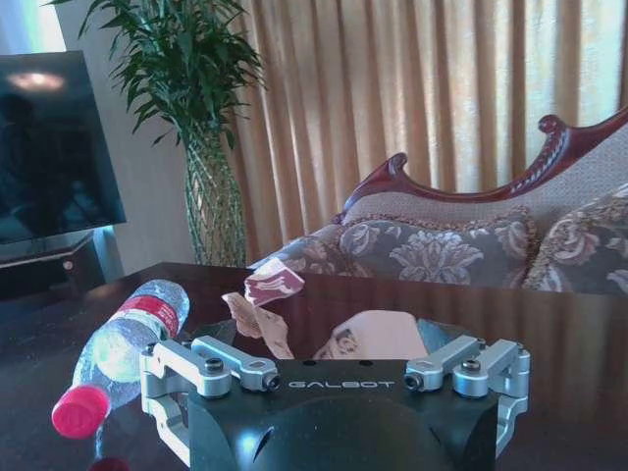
**Question:** What's the camera's distance to the bottle @ (129, 341)? Give it in metres. Just the number.
**Answer:** 0.31

**Question:** please estimate depth for the spot at (40, 299)
Give it in metres. Just the number.
**Answer:** 2.00

**Question:** Would you say the spot at (215, 78) lies more than 2.5m from where the camera is? Yes or no?
**Answer:** No.

**Question:** Who is nearer to the camera, the spot at (34, 159) or the spot at (272, 32)?
**Answer:** spot at (34, 159)

**Question:** Distance between the spot at (53, 35) and the bottle @ (129, 341) please
Give it in metres. Just the number.
**Answer:** 2.64

**Question:** Estimate the true distance between the spot at (40, 299) and the spot at (34, 159). Give it in metres. Just the number.
**Answer:** 0.74

**Question:** how far away is the spot at (309, 75) from the spot at (272, 32)
Give it in metres. Just the number.
**Answer:** 0.37

